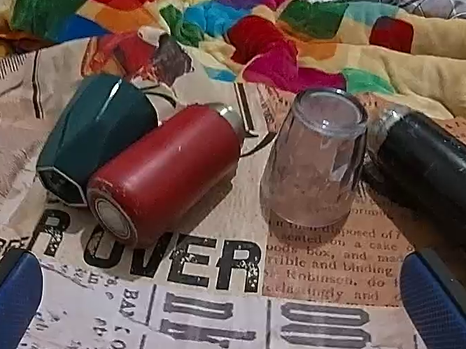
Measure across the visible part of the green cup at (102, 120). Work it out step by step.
Actual span ≈ 9.8 cm
Edges: (41, 182), (136, 86)
Apparent span = √((136 - 41)² + (182 - 86)²) = 135 px
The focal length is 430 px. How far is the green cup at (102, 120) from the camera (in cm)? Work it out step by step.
Distance from the camera = focal length · actual span / apparent span = 430 · 9.8 / 135 = 31.2 cm
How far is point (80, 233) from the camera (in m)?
0.29
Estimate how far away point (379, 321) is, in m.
0.25
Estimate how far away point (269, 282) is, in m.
0.27
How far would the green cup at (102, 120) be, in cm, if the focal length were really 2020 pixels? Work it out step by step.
Distance from the camera = focal length · actual span / apparent span = 2020 · 9.8 / 135 = 146.6 cm
